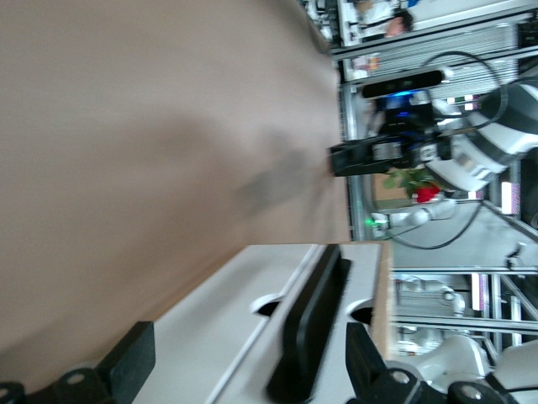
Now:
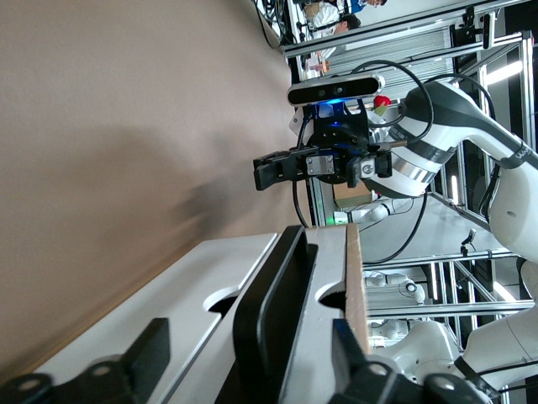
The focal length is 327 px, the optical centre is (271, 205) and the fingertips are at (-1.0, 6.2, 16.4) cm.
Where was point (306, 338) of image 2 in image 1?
[336, 347]
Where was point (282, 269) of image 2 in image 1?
[322, 283]
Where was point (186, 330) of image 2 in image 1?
[237, 329]
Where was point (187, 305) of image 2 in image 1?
[237, 306]
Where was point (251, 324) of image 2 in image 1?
[293, 330]
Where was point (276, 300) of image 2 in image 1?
[316, 311]
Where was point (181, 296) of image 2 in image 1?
[232, 298]
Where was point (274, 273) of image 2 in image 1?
[314, 285]
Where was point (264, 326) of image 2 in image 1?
[304, 334]
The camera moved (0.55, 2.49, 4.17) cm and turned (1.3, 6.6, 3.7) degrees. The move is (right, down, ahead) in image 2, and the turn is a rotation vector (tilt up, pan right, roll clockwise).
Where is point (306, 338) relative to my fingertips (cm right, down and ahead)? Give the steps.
In image 1: (336, 347)
Lens distortion: small
Without the rotation = (336, 347) rotated by (-1.3, -6.6, -3.7) degrees = (307, 350)
Parallax in y = 350 - 338 = 12 px
Pixels from centre = 350 - 205 = 145 px
Depth = (focal length * move down - pixels from centre * move ahead) / parallax = (327 * 2.49 - 145 * 4.17) / 12 = (814.23 - 604.65) / 12 = 209.58 / 12 = 17.5 cm
Right of the camera = (x - centre x) * depth / focal length = (306 - 271) * 17.5 / 327 = 1.9 cm
Down from the camera = (y - centre y) * depth / focal length = (338 - 205) * 17.5 / 327 = 7.1 cm
Offset = (right, down, depth) - fingertips = (1.9, 7.1, 17.5) - (-1.0, 6.2, 16.4) = (2.9, 0.9, 1.1) cm
Is that point where the fingertips would close? maybe
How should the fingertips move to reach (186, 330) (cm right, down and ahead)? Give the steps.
In image 1: (237, 329)
Lens distortion: small, but there's too little parallax to triangulate reliably
Depth ~ 20.7 cm
Right of the camera = (x - centre x) * depth / focal length = (186 - 271) * 20.7 / 327 = -5.4 cm
Down from the camera = (y - centre y) * depth / focal length = (330 - 205) * 20.7 / 327 = 7.9 cm
Offset = (right, down, depth) - fingertips = (-5.4, 7.9, 20.7) - (-1.0, 6.2, 16.4) = (-4.4, 1.7, 4.3) cm
Is that point where the fingertips would close? no
